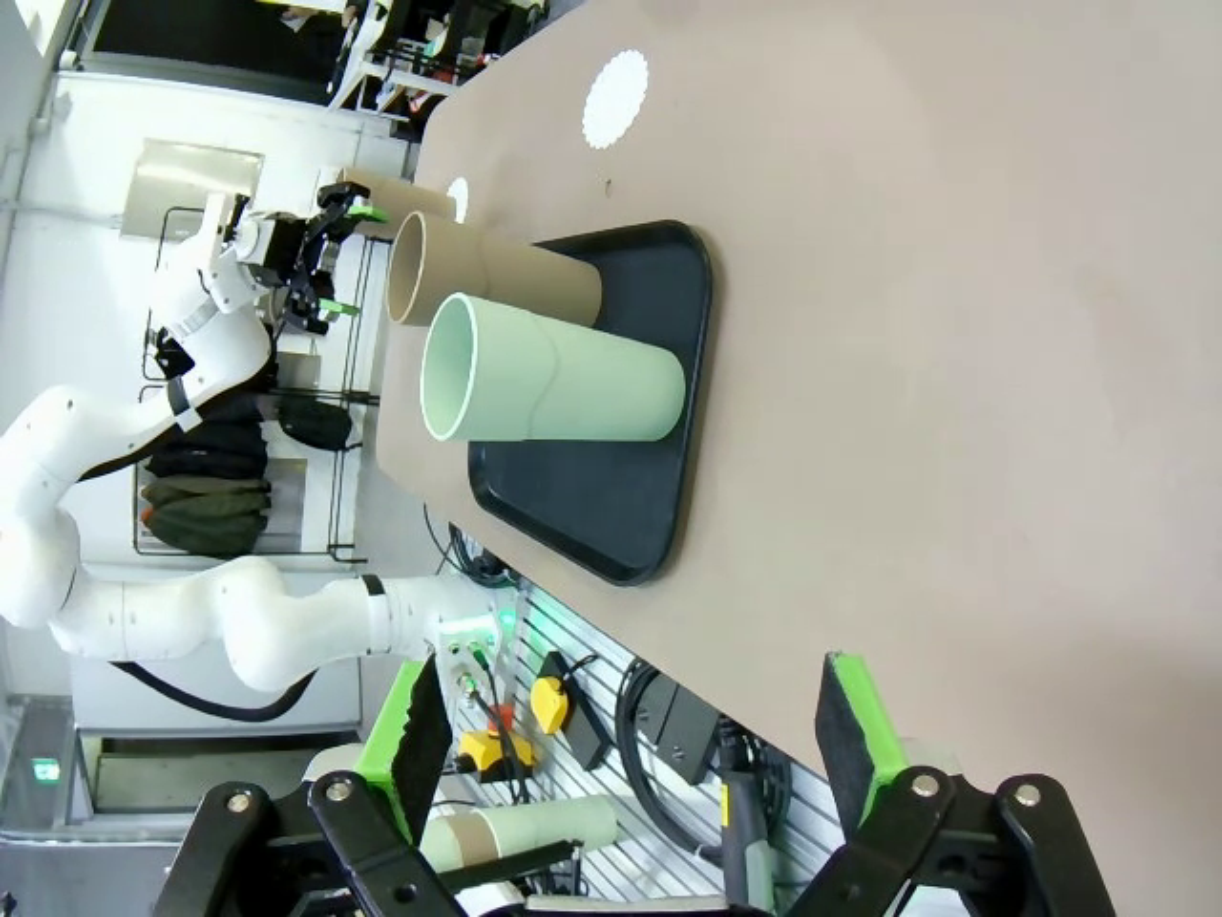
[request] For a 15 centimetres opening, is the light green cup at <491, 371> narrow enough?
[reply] Yes.
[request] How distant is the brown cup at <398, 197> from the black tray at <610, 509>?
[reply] In the real scene, the black tray at <610, 509> and the brown cup at <398, 197> are separated by 52.2 centimetres, point to point.
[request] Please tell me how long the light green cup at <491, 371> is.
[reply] A ruler laid along the light green cup at <491, 371> would read about 17.0 centimetres.
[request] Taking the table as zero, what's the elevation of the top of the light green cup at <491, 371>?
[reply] The top of the light green cup at <491, 371> is 16.0 centimetres above the table.
